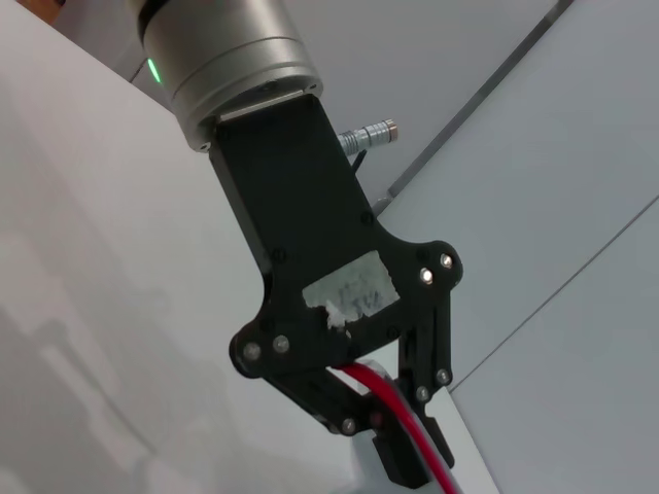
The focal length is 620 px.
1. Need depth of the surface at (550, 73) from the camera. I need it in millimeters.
1050 mm.
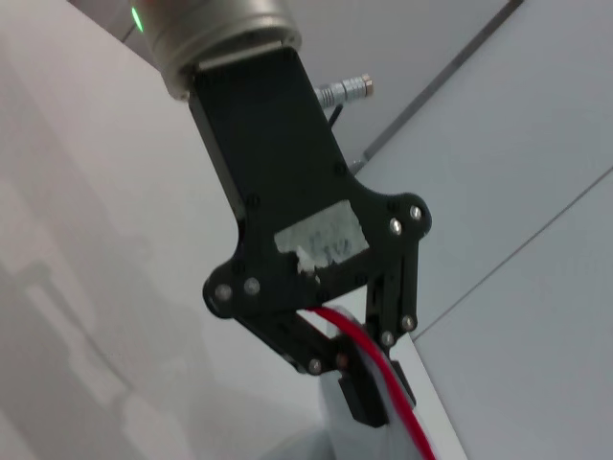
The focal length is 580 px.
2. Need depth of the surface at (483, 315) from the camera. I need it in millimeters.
838 mm.
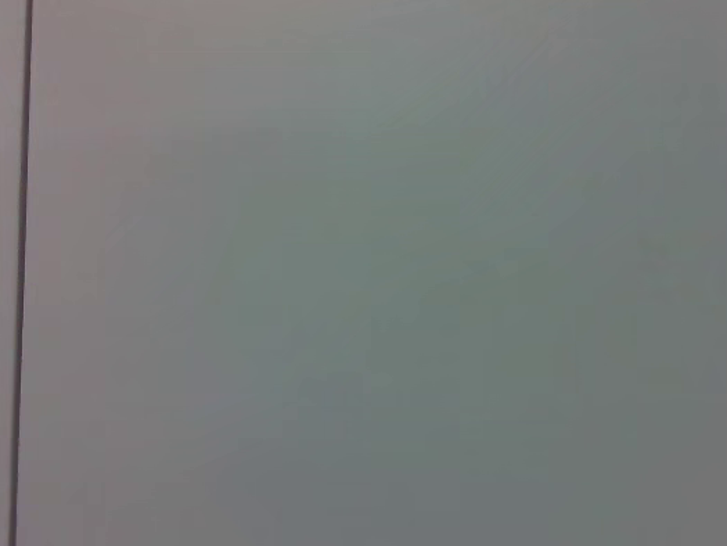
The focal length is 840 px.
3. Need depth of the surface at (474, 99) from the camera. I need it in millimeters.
482 mm.
